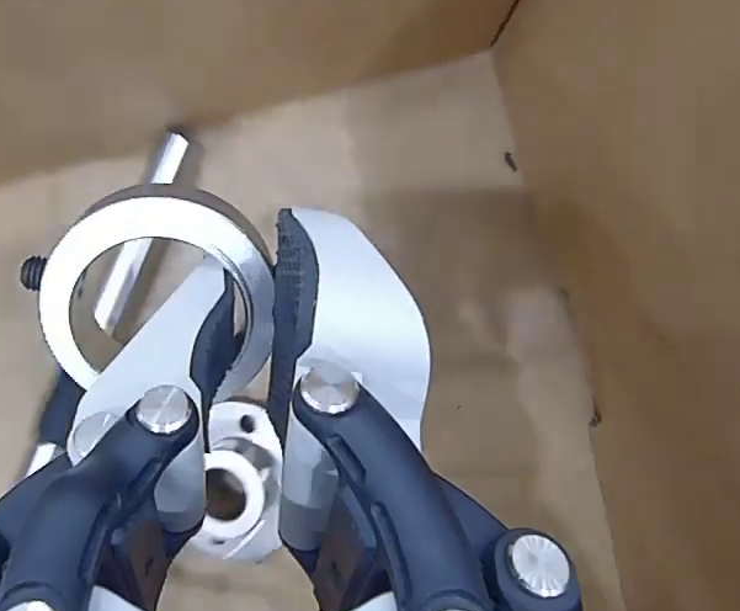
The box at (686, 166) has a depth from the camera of 13 centimeters.
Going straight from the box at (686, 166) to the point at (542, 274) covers 9 centimeters.
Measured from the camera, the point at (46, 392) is 21 centimeters away.
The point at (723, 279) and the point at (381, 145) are 12 centimeters apart.
